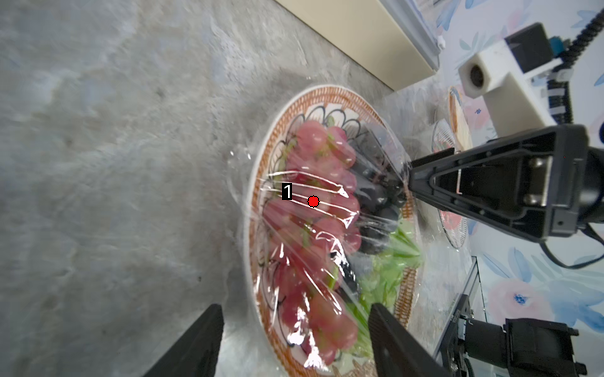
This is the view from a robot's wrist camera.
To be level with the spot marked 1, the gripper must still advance 3.7 cm.
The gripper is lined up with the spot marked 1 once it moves 0.9 cm to the right and 3.2 cm up.
